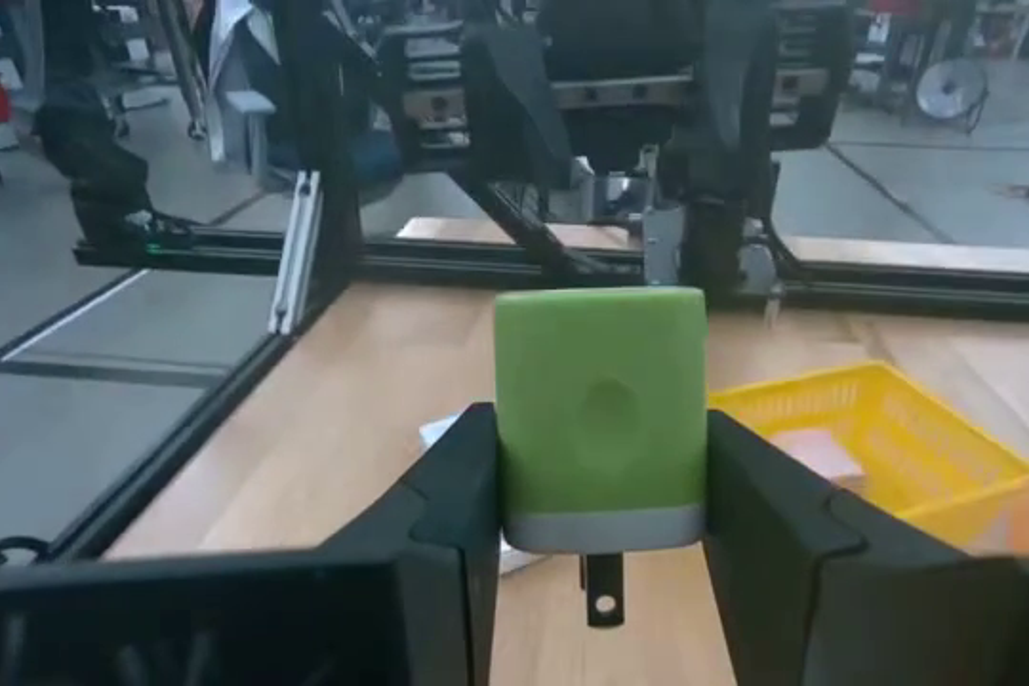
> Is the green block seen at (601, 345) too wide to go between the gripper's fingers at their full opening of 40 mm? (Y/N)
N
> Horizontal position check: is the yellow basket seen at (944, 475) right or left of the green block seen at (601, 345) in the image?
right
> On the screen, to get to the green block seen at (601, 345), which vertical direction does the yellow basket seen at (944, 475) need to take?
up
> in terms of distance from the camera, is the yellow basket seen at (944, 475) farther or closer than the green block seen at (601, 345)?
farther
